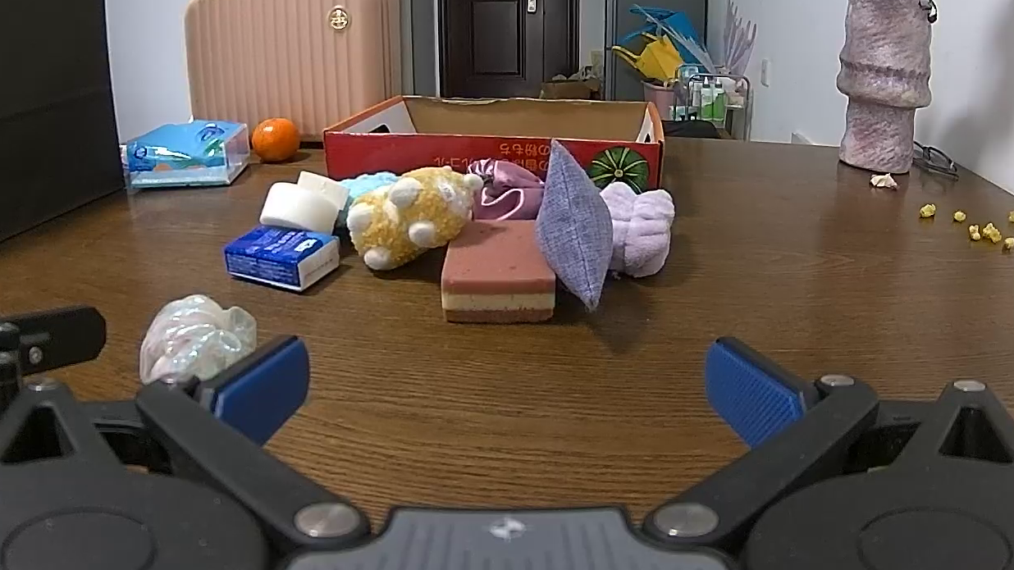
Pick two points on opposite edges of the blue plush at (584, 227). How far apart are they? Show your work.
True size ≈ 4.6 cm
Edges: (537, 218), (612, 233)
Size in the image = sqrt((612 - 537)^2 + (233 - 218)^2) = 76 px
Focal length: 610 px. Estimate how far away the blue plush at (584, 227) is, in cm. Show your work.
Distance from the camera = focal length * true size / size in the image = 610 * 4.6 / 76 = 36.9 cm
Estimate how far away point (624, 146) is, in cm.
53.9
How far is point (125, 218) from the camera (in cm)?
55.6
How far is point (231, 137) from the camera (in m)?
0.676
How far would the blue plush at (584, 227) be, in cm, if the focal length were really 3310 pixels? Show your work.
Distance from the camera = focal length * true size / size in the image = 3310 * 4.6 / 76 = 200.3 cm
